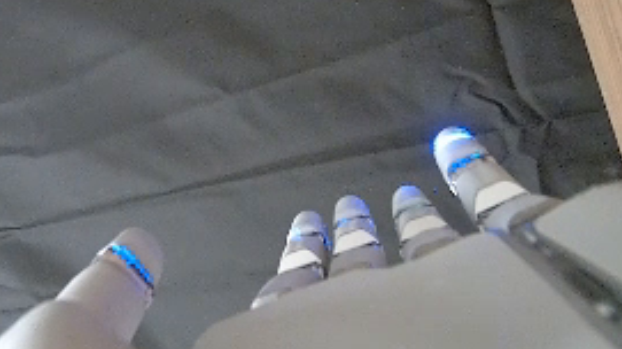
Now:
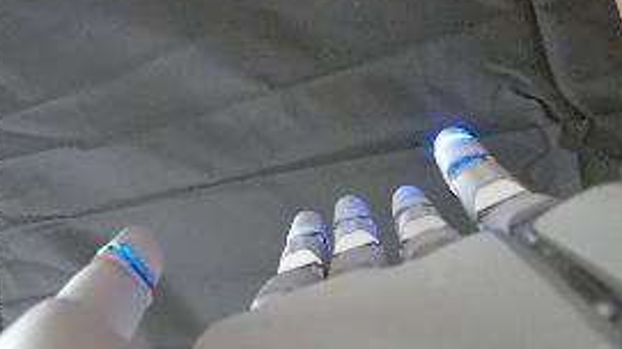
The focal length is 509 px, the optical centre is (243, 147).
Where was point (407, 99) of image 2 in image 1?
[366, 103]
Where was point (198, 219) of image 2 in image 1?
[151, 229]
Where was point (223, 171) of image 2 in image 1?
[177, 178]
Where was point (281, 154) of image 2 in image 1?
[237, 161]
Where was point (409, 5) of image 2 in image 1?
[367, 6]
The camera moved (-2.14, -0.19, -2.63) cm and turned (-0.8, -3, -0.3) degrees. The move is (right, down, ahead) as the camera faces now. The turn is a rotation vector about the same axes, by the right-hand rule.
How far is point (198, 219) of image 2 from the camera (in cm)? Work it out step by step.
Same point in image 1: (151, 229)
Lens distortion: small
With the camera's turn undone = (151, 229) rotated by (0.8, 3, 0.3) degrees = (178, 221)
Shift in x = 178 − 198 = -20 px
Pixels from centre = 178 − 243 = -65 px
Depth = (focal length × move right − pixels from centre × move ahead) / shift = (509 × (-2.14) − (-65) × (-2.63)) / (-20) = (-1089.26 − 170.95) / (-20) = -1260.21 / (-20) = 63.0 cm
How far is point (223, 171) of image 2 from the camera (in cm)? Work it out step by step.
Same point in image 1: (177, 178)
Lens distortion: small
With the camera's turn undone = (177, 178) rotated by (0.8, 3, 0.3) degrees = (204, 170)
Shift in x = 204 − 223 = -19 px
Pixels from centre = 204 − 243 = -39 px
Depth = (focal length × move right − pixels from centre × move ahead) / shift = (509 × (-2.14) − (-39) × (-2.63)) / (-19) = (-1089.26 − 102.57) / (-19) = -1191.83 / (-19) = 62.7 cm
